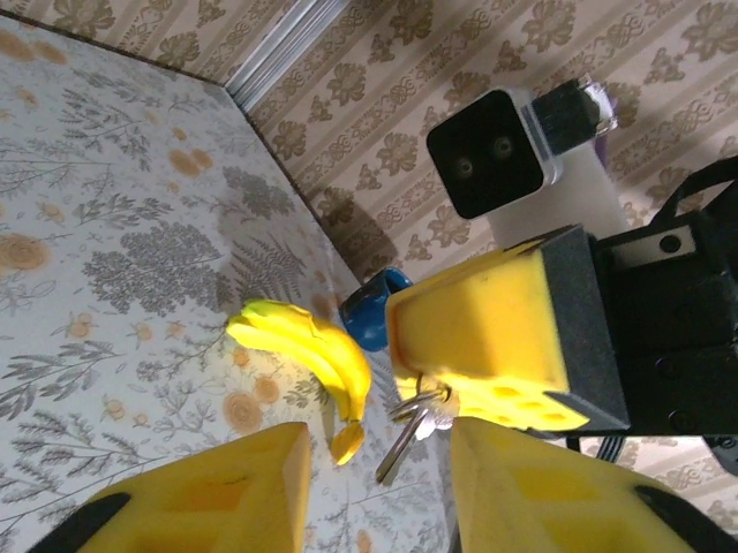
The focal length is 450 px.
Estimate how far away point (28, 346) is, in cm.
28.0
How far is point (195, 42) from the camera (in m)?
0.633
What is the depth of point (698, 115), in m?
0.556
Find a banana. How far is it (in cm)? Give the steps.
Pixel: (268, 325)
Endpoints: (260, 299), (360, 420)
Size in pixels = sqrt((360 - 260)**2 + (420 - 299)**2) = 157 px
Physical size ~ 15.5 cm
Distance from the camera = focal length * physical size / size in pixels = 450 * 15.5 / 157 = 44.4 cm
